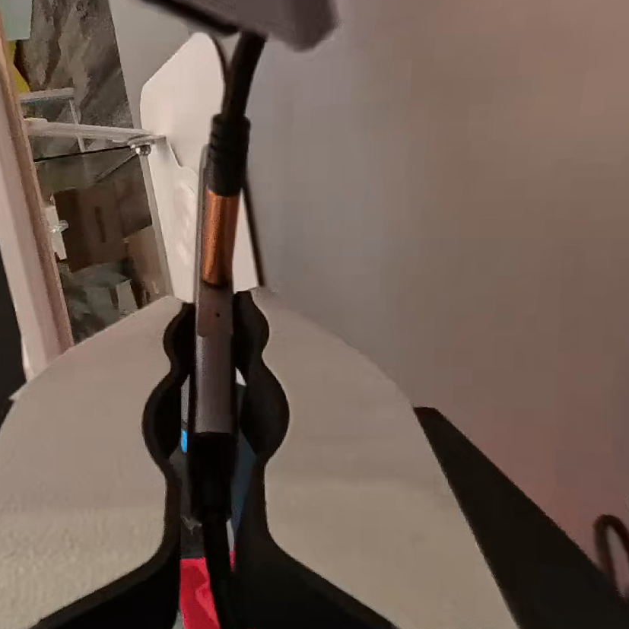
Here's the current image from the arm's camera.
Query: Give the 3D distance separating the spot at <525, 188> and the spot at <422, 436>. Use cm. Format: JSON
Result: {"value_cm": 13.6}
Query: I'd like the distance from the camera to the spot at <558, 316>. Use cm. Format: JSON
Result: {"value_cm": 20.7}
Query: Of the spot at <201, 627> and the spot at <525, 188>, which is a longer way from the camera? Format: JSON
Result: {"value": "spot at <201, 627>"}
